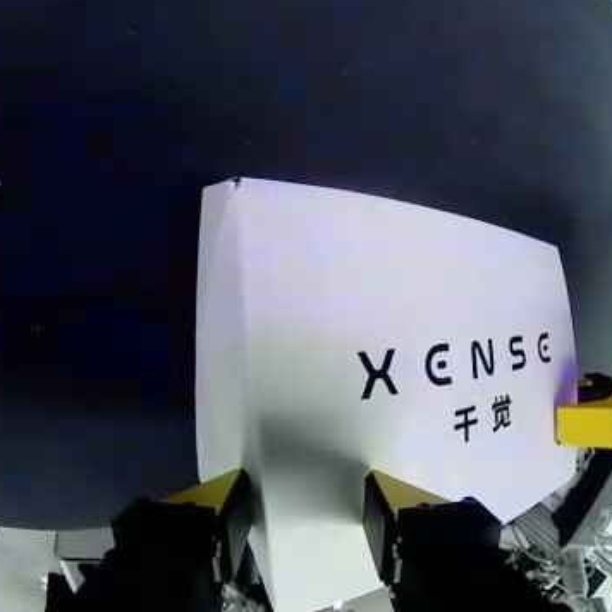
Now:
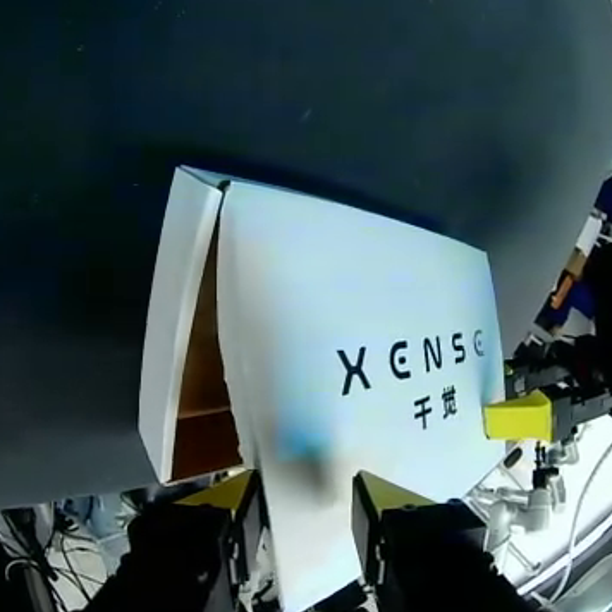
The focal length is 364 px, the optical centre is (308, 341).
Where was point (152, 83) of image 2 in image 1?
[195, 52]
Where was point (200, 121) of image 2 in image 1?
[244, 80]
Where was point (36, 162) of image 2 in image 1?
[95, 120]
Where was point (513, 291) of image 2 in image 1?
[607, 280]
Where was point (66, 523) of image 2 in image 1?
hidden
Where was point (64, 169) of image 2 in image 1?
[121, 125]
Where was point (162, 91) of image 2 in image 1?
[205, 58]
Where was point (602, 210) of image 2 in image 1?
out of view
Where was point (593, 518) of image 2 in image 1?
out of view
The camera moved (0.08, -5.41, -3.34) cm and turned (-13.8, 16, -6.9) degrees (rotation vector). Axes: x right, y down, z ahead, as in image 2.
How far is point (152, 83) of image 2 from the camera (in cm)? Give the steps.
Same point in image 1: (195, 52)
Lens distortion: too large to triangulate
Estimated depth ≈ 9.5 cm
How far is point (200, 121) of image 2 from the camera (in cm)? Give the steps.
Same point in image 1: (244, 80)
Lens distortion: too large to triangulate
Estimated depth ≈ 11.5 cm
